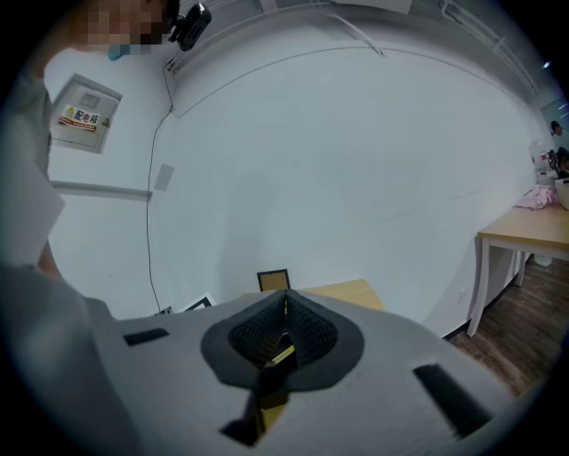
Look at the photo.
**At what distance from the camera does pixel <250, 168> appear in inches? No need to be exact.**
24 in.

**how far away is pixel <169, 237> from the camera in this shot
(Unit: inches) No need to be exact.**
31 in.

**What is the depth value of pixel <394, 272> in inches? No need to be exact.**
19 in.

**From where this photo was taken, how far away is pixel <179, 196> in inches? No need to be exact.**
30 in.

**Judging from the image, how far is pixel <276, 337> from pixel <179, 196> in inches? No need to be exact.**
40 in.

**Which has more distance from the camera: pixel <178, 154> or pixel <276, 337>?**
Pixel <178, 154>.

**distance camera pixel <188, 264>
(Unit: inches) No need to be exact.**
29 in.

